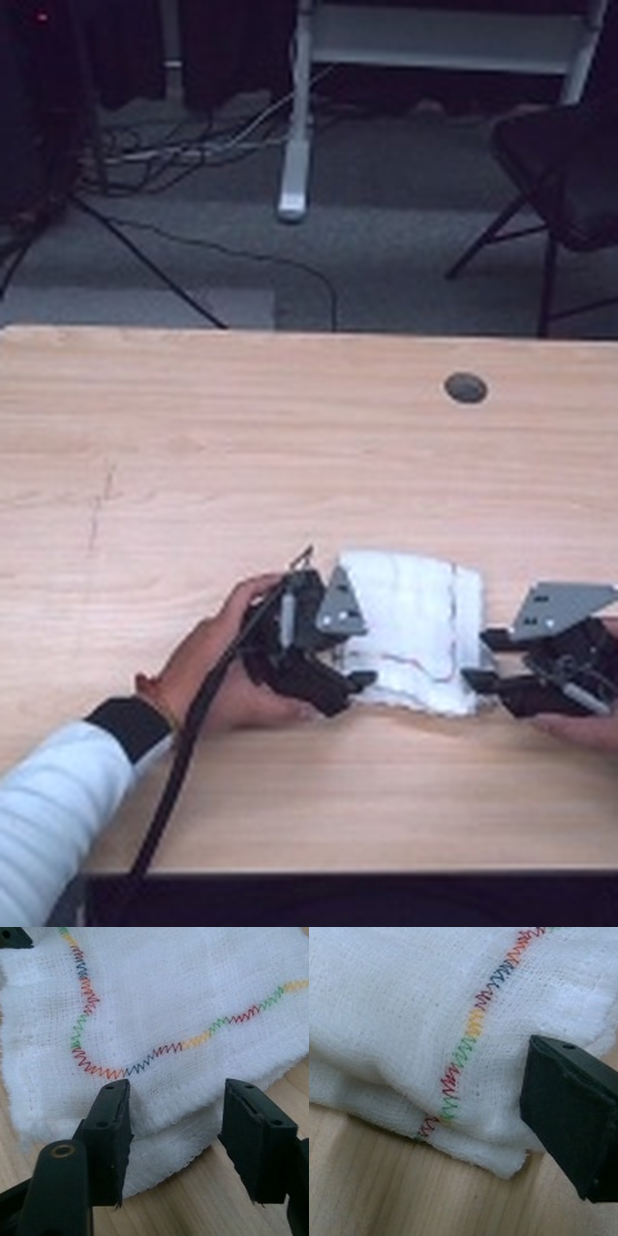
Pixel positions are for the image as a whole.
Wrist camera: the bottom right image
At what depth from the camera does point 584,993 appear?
0.105 m

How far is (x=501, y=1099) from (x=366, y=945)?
0.062 meters

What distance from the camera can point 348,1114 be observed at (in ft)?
0.377

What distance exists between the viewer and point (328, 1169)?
108 millimetres

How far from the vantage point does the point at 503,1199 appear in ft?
0.361

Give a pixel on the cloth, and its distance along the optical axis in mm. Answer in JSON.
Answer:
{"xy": [412, 981], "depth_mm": 103}

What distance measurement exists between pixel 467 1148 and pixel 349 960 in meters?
0.068

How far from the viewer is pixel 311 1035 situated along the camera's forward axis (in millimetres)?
98

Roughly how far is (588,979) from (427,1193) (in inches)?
3.08

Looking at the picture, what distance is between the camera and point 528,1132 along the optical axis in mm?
97

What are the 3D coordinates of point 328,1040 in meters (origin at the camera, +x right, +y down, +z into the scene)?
(-0.040, -0.012, 0.098)

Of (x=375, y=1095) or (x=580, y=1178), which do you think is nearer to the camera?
(x=580, y=1178)

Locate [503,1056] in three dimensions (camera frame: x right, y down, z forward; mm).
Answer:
(10, -7, 94)

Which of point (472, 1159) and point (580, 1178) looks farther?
point (472, 1159)

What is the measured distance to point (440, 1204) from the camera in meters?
0.108

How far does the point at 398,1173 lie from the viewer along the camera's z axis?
110 mm

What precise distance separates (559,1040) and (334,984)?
0.212 ft
